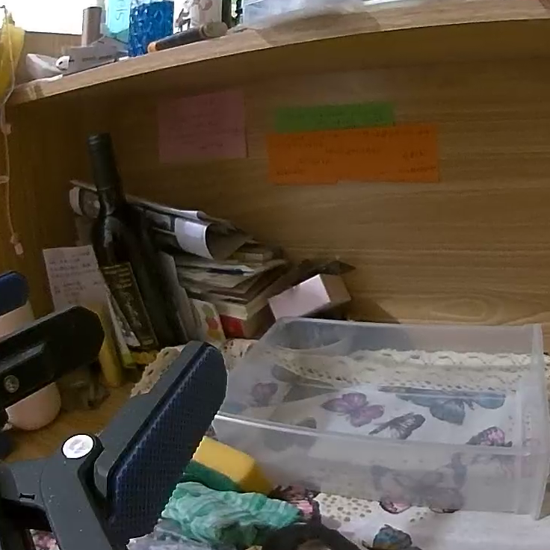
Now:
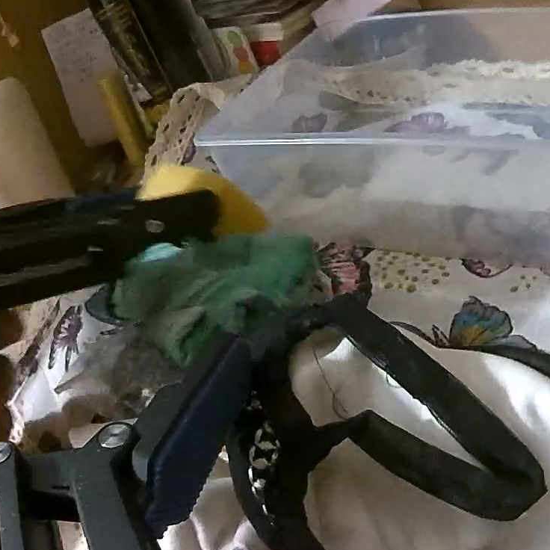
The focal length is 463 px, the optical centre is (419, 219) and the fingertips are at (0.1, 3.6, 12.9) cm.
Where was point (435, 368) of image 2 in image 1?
out of view
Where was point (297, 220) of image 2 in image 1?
[263, 465]
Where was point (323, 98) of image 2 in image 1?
[275, 370]
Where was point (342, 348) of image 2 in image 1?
out of view
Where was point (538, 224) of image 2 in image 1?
[429, 480]
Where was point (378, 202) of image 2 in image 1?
[320, 459]
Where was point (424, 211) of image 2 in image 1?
[352, 468]
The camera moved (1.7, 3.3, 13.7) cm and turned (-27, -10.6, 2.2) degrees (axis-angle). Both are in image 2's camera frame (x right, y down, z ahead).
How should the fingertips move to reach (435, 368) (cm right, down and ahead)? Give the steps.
Same point in image 1: out of view, so can't triangulate
Depth ≈ 10.9 cm
Right of the camera = (x - centre x) * depth / focal length = (435 - 419) * 10.9 / 463 = 0.4 cm
Down from the camera = (y - centre y) * depth / focal length = (368 - 219) * 10.9 / 463 = 3.5 cm
Offset = (right, down, depth) - fingertips = (0.4, 3.5, 10.9) - (0.1, 3.6, 12.9) = (0.3, -0.1, -2.0) cm
Would closing now pinch that exact spot? yes
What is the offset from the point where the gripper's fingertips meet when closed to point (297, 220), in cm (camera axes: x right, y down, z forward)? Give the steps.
Same point in image 1: (263, 465)
Lens distortion: too large to triangulate
Depth ≈ 24.8 cm
Right of the camera ≈ -6.7 cm
Down from the camera ≈ 0.0 cm
Offset = (right, down, depth) - fingertips = (-6.7, 0.0, 24.8) - (0.1, 3.6, 12.9) = (-6.8, -3.6, 11.9) cm
Would closing now pinch that exact spot? no
